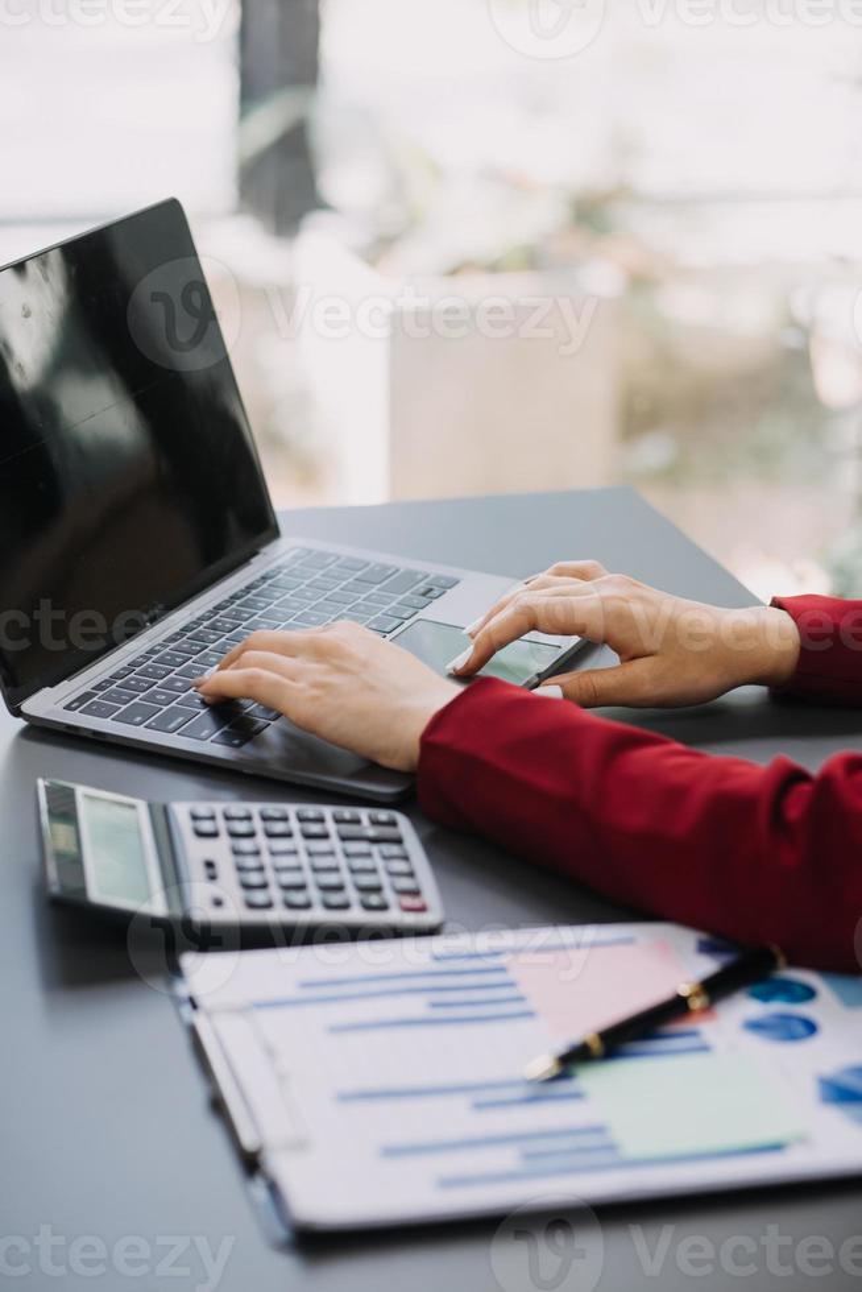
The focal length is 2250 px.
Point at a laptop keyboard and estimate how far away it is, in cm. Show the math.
Position in the image: (233, 622)
Endpoints: (71, 709), (447, 575)
Span in the image = sqrt((447 - 71)^2 + (709 - 575)^2) = 399 px
Actual span: about 20.9 cm
Depth = focal length * actual span / span in the image = 2250 * 20.9 / 399 = 117.9 cm
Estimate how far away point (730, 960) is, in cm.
88.4
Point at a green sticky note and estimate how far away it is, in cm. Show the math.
Position in the image: (691, 1104)
Endpoints: (588, 1096), (799, 1112)
Span in the image = sqrt((799 - 588)^2 + (1112 - 1096)^2) = 212 px
Actual span: about 7.6 cm
Depth = focal length * actual span / span in the image = 2250 * 7.6 / 212 = 80.7 cm
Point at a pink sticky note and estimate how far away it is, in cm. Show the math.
Position in the image: (596, 984)
Endpoints: (523, 992), (686, 973)
Span in the image = sqrt((686 - 523)^2 + (992 - 973)^2) = 164 px
Actual span: about 6.3 cm
Depth = focal length * actual span / span in the image = 2250 * 6.3 / 164 = 86.4 cm
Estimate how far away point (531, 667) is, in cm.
113.0
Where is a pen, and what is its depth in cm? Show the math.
Position in the image: (663, 1011)
Endpoints: (526, 1077), (782, 953)
Span in the image = sqrt((782 - 526)^2 + (1077 - 953)^2) = 284 px
Actual span: about 10.7 cm
Depth = focal length * actual span / span in the image = 2250 * 10.7 / 284 = 84.8 cm
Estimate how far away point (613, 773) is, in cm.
95.7
